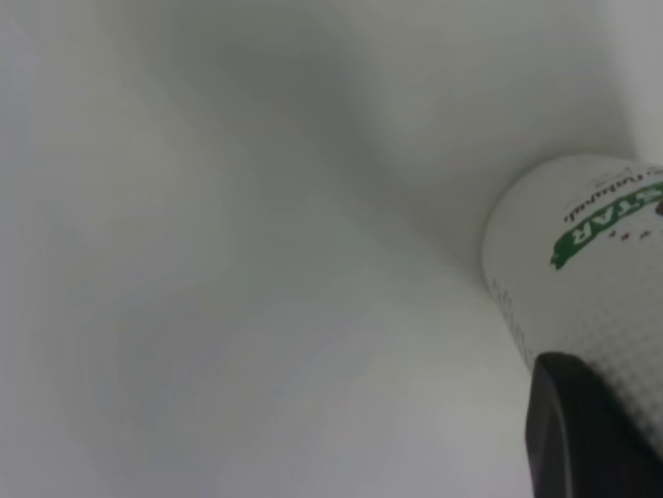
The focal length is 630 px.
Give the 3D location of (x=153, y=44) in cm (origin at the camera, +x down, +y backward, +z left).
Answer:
(-6.7, -20.3, 5.8)

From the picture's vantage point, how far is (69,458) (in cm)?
23.7

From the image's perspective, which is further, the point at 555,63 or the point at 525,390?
the point at 525,390

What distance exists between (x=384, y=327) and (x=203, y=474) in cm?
8.9

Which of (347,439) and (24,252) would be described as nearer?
(24,252)

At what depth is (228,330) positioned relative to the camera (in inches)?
9.05

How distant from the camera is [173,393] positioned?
0.234 metres

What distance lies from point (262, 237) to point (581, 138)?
11.5cm

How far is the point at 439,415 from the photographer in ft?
0.808

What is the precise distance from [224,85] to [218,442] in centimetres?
13.0

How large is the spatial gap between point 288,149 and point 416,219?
0.169 feet

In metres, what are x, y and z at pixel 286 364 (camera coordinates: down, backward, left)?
(0.040, -0.235, 0.019)

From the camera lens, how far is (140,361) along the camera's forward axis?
0.754ft

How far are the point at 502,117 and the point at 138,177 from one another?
125mm

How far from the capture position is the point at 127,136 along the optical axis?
8.25 inches

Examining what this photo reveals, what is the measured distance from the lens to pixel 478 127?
0.217 metres

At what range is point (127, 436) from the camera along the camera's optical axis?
237mm

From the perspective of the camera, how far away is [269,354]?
0.234 m

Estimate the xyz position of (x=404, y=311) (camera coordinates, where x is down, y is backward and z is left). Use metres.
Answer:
(0.020, -0.234, -0.024)
